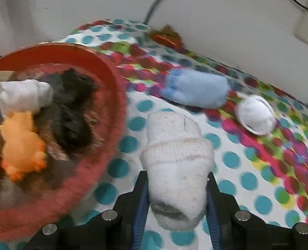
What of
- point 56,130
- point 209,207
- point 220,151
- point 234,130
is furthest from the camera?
point 234,130

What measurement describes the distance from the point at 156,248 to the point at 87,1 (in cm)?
56.9

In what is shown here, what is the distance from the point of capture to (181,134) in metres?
0.116

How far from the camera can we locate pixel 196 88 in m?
0.269

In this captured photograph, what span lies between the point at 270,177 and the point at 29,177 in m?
0.291

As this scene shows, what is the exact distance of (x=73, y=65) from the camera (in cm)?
32.6

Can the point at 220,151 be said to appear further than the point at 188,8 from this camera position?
No

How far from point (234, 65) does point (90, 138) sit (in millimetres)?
301

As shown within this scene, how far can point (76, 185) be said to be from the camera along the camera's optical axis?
199mm

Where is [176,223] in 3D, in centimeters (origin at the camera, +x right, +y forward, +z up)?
(1.1, 9.7, -5.2)

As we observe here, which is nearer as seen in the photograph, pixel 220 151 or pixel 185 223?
pixel 185 223

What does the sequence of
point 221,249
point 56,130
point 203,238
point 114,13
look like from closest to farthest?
point 221,249 → point 203,238 → point 56,130 → point 114,13

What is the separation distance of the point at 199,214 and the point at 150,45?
36.6 cm

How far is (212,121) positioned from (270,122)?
0.080 metres

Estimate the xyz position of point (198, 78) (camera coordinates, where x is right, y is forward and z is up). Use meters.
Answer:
(0.062, 0.272, 0.066)

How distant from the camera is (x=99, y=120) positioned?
258mm

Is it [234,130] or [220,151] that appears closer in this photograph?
[220,151]

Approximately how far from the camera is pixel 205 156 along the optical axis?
0.108m

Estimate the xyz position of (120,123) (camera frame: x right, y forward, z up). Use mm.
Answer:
(-35, 209, 1)

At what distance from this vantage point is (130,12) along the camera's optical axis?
41.9 cm

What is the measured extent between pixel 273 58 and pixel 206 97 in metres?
0.175

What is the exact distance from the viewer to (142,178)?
107 mm

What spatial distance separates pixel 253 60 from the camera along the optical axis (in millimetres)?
337
